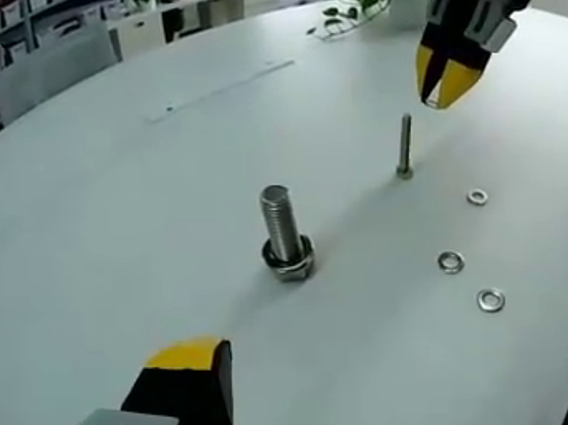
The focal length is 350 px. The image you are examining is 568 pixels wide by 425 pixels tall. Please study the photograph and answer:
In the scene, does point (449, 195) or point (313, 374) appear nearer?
point (313, 374)

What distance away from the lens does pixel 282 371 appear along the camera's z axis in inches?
7.51

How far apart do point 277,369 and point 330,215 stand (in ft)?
0.448

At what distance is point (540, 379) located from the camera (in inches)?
5.69

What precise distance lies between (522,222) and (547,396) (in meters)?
0.154

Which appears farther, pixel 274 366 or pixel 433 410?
pixel 274 366

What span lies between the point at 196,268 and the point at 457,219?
0.694 ft

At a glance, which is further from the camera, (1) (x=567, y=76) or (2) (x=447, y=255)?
(1) (x=567, y=76)

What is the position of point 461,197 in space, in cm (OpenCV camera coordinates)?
(15.3, -1.2, 27.6)

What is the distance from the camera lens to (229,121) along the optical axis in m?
0.455

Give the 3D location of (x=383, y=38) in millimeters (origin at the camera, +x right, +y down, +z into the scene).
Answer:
(212, -407, 722)

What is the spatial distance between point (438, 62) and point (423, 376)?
9.63 inches

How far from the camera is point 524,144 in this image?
1.060 ft

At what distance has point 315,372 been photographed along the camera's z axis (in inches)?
7.33

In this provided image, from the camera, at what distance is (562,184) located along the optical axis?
0.263 metres

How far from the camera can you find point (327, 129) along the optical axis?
15.72 inches

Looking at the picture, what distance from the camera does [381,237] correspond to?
0.258 m

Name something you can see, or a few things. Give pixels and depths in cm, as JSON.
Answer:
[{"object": "large bolt", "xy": [282, 232], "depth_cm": 22.0}]
